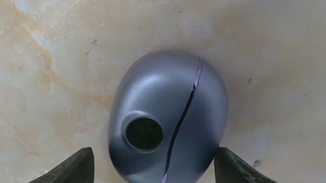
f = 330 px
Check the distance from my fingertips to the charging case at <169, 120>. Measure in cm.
Roughly 2.6 centimetres.
